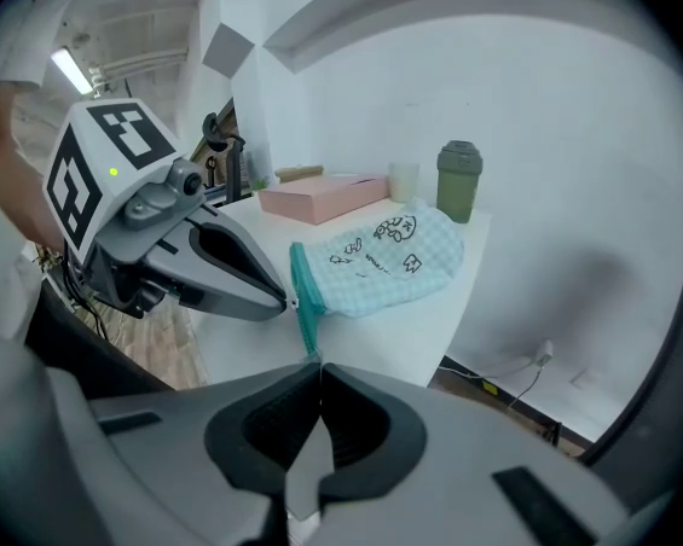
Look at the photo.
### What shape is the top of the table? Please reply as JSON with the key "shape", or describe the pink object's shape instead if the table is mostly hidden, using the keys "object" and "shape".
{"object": "pink object", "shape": "flat rectangular box"}

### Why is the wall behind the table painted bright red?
It isn't red; the wall is white.

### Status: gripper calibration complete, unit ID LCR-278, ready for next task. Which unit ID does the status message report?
The status message reports unit ID LCR-278.

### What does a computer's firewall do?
Filters network traffic to block unwanted connections.

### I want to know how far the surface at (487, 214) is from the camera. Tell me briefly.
Somewhere near 0.384 meters.

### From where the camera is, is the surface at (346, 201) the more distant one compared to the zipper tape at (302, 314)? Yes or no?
yes

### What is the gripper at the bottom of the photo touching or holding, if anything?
The tips of its jaws are at the lower end of the teal zipper edge on the checked pouch.

